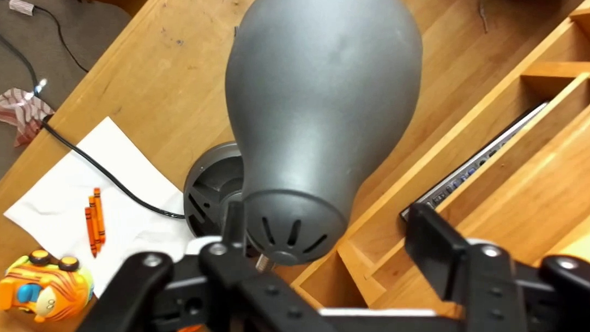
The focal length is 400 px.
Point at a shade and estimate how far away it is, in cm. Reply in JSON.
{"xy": [324, 80], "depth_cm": 19.7}
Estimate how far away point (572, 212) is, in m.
0.231
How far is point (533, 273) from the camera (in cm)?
11.8
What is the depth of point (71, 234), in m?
0.606
